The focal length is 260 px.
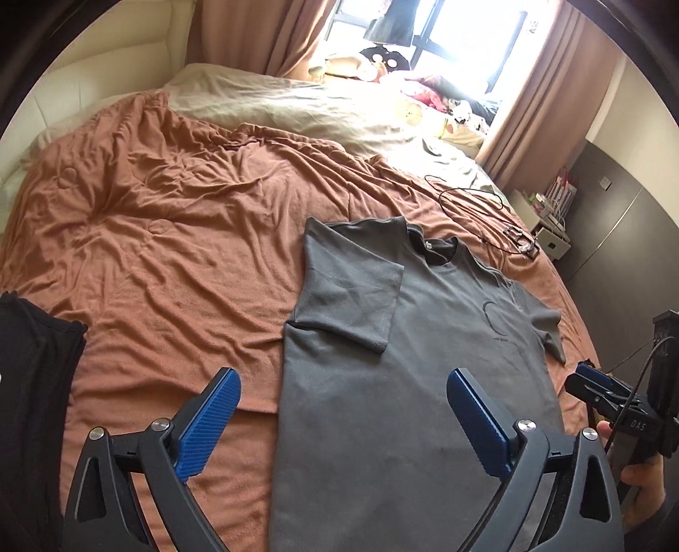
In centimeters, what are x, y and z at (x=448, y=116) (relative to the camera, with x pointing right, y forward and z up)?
(63.7, 119.0, 106.0)

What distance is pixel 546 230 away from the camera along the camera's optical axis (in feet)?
3.754

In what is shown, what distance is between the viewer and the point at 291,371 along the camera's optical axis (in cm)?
30.1

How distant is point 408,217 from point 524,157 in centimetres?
136.2

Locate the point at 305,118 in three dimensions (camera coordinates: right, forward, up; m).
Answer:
(-0.113, 0.693, 0.566)

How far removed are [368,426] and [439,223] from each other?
0.489 metres

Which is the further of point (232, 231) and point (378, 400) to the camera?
point (232, 231)

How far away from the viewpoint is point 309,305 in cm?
37.5

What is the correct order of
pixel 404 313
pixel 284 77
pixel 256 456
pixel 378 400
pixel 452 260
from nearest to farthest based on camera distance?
pixel 256 456
pixel 378 400
pixel 404 313
pixel 452 260
pixel 284 77

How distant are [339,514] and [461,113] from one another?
1.843 meters

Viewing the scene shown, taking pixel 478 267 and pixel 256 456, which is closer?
pixel 256 456

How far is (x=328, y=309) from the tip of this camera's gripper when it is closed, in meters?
0.249

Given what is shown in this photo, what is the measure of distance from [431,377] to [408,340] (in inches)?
2.62

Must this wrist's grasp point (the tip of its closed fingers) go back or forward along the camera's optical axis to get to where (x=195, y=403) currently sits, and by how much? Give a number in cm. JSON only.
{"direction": "back", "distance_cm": 4.7}

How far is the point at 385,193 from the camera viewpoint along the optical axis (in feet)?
1.876

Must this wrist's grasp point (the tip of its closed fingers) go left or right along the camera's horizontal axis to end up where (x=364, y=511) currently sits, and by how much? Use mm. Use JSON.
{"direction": "right", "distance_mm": 26}

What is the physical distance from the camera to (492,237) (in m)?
0.634

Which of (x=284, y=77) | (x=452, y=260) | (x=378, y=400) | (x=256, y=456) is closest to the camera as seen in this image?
(x=256, y=456)

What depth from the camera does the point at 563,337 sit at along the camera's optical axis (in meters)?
0.529

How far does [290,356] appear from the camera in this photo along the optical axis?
1.036ft

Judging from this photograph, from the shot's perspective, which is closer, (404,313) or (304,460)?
(304,460)

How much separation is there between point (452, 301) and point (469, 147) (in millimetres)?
1377

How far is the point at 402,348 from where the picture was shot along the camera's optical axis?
0.369 metres

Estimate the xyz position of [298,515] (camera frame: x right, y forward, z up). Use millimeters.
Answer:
(-44, 194, -223)

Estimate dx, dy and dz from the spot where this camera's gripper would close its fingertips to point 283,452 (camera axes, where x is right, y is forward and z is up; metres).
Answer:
(-0.060, 0.105, -0.129)

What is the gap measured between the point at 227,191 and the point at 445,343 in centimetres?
50.1

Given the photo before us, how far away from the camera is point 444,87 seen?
1157 mm
